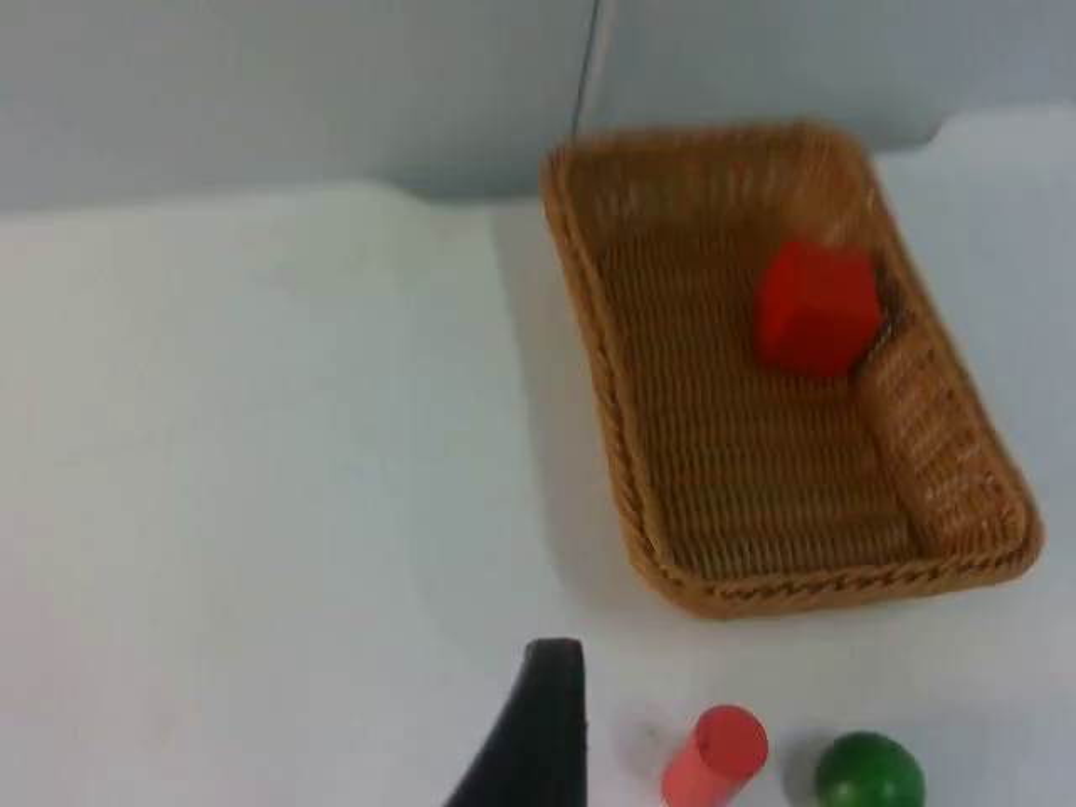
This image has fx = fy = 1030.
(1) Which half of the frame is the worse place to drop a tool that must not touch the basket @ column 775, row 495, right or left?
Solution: right
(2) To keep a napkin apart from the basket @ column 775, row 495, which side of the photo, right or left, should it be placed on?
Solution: left
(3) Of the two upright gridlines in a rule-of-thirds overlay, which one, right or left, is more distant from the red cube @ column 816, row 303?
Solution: left
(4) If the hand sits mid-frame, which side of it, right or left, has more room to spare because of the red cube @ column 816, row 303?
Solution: left
